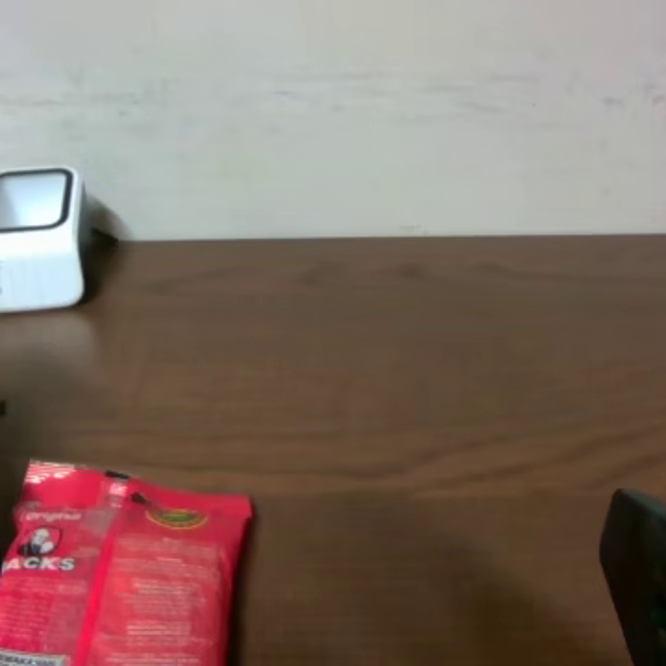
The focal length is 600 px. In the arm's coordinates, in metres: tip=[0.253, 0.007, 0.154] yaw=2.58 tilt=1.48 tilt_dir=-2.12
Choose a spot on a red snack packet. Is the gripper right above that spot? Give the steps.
Red snack packet: at (121, 561)
Going straight down, the gripper lands: below the image
Gap right in the image ≈ -0.076 m
Gap up in the image ≈ 0.098 m
Image right, in the arm's axes = (cos(yaw), sin(yaw)) = (cos(2.58), sin(2.58)) = (-0.846, 0.533)
Image up, in the arm's axes = (-sin(yaw), cos(yaw)) = (-0.533, -0.846)
Move = gap right × image right + gap up × image up = -0.076 × (-0.846, 0.533) + 0.098 × (-0.533, -0.846) = (0.012, -0.123) m
New position = tip + move = (0.253, 0.007) + (0.012, -0.123) = (0.265, -0.116) m
Distance to move = √(0.012² + (-0.123)²) = 0.124 m
Lined up (within 0.02 m)? 0.124 ≥ 0.02, so no
